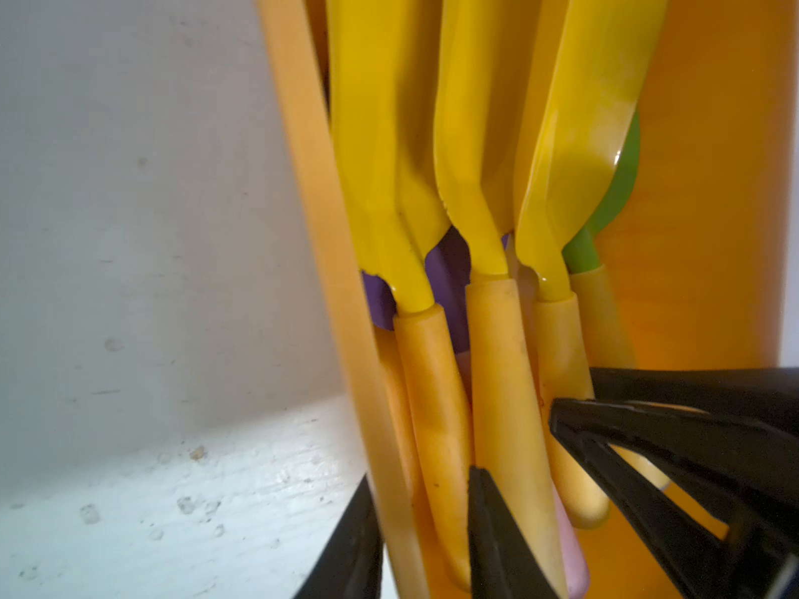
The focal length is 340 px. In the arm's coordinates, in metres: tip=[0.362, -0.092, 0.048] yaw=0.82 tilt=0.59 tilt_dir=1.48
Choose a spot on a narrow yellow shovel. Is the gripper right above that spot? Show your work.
Narrow yellow shovel: at (488, 30)
Where the gripper would land: (385, 421)
Offset right in the picture ≈ 0.021 m
Offset up in the picture ≈ 0.120 m
Picture right, in the arm's axes = (cos(yaw), sin(yaw)) = (cos(0.82), sin(0.82)) = (0.682, 0.731)
Picture up, in the arm's axes = (-sin(yaw), cos(yaw)) = (-0.731, 0.682)
Move = offset right × picture right + offset up × picture up = 0.021 × (0.682, 0.731) + 0.120 × (-0.731, 0.682) = (-0.073, 0.097) m
Target = tip + move = (0.362, -0.092) + (-0.073, 0.097) = (0.289, 0.005) m
Length of the move = √((-0.073)² + 0.097²) = 0.121 m
Lined up (within 0.02 m)? 0.121 ≥ 0.02, so no
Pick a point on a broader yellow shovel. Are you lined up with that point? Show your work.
Broader yellow shovel: at (385, 34)
Where the gripper would land: (385, 421)
Offset right in the picture ≈ -0.006 m
Offset up in the picture ≈ 0.118 m
Picture right, in the arm's axes = (cos(yaw), sin(yaw)) = (cos(0.82), sin(0.82)) = (0.682, 0.731)
Picture up, in the arm's axes = (-sin(yaw), cos(yaw)) = (-0.731, 0.682)
Move = offset right × picture right + offset up × picture up = -0.006 × (0.682, 0.731) + 0.118 × (-0.731, 0.682) = (-0.090, 0.076) m
Target = tip + move = (0.362, -0.092) + (-0.090, 0.076) = (0.272, -0.016) m
Length of the move = √((-0.090)² + 0.076²) = 0.118 m
Lined up (within 0.02 m)? 0.118 ≥ 0.02, so no
